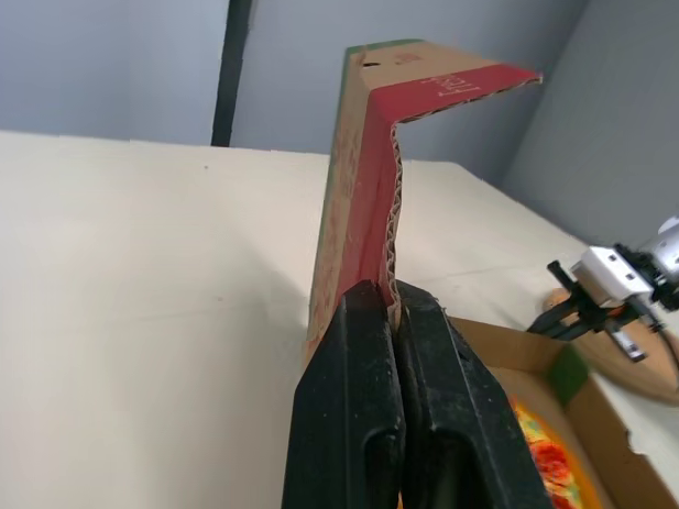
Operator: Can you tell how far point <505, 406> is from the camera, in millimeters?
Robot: 62 mm
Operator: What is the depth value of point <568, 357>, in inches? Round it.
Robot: 15 in
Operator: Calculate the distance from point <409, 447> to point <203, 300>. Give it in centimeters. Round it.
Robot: 35 cm
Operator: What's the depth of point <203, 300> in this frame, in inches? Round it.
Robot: 15 in
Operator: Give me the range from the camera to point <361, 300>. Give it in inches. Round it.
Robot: 3 in
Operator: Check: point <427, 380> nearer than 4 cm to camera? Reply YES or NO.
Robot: NO
